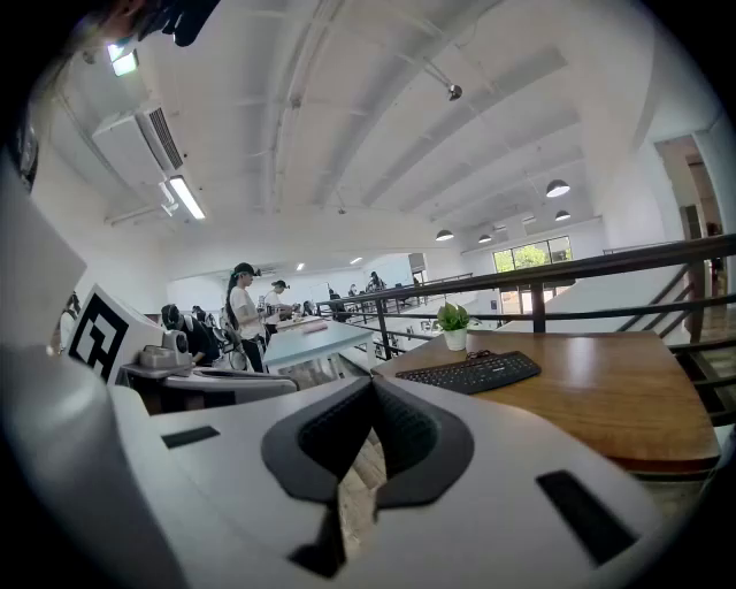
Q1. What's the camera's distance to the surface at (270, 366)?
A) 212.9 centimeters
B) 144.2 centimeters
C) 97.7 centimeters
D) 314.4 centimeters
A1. C

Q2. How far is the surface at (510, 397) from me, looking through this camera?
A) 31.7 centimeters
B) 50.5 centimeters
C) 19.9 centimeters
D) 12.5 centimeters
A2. A

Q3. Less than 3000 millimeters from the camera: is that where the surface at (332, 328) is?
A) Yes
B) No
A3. A

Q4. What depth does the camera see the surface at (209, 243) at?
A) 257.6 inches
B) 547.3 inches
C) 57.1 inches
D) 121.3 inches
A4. D

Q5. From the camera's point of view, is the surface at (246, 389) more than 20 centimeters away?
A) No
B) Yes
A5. A

